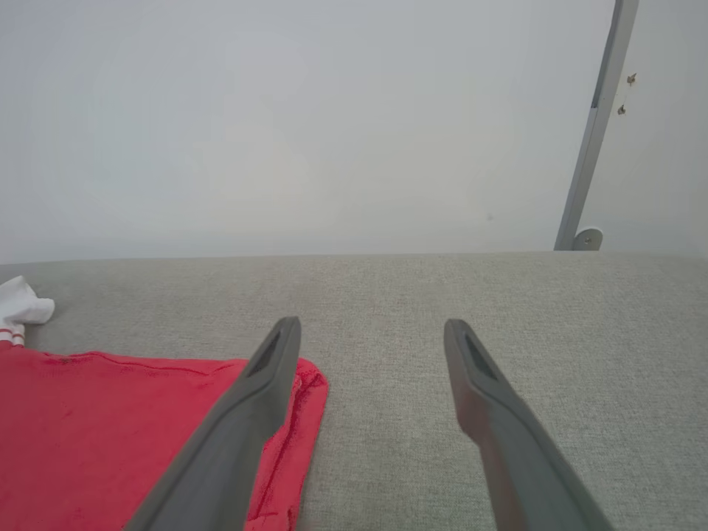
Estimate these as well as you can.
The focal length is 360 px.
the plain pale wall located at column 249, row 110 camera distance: 19 inches
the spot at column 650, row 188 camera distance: 22 inches
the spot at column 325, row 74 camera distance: 17 inches
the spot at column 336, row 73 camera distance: 17 inches
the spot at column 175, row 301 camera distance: 14 inches
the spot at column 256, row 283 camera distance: 14 inches
